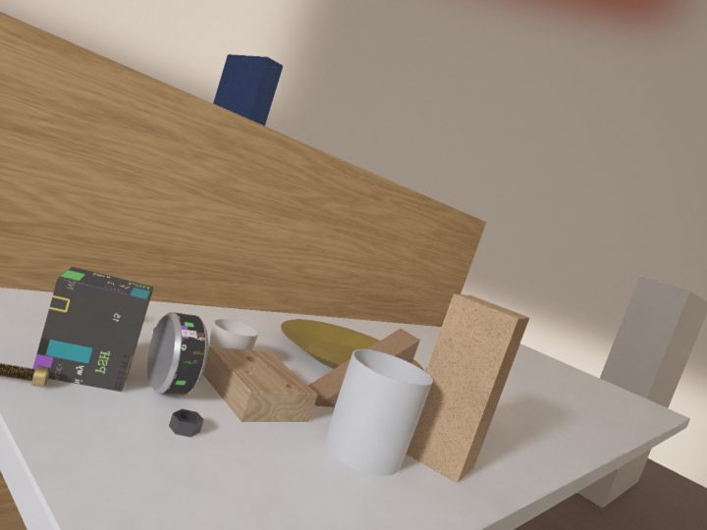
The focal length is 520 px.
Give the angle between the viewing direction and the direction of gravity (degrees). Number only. 84
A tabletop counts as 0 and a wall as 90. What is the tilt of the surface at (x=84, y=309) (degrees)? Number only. 90
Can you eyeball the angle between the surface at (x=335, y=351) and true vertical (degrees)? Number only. 90
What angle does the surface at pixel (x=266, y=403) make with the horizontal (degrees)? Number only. 90
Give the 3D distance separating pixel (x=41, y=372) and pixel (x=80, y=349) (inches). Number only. 1.5
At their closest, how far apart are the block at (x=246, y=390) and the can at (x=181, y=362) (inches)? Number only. 1.6
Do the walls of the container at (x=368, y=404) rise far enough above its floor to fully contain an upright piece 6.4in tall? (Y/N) N.
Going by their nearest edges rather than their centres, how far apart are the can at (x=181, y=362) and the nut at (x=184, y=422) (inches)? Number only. 1.2
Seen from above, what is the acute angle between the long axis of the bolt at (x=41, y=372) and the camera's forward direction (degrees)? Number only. 70
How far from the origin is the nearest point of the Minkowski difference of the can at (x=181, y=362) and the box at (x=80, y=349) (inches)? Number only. 0.5
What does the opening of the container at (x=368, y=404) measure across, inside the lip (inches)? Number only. 3.4
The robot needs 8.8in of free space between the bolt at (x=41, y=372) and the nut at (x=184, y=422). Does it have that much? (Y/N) N.
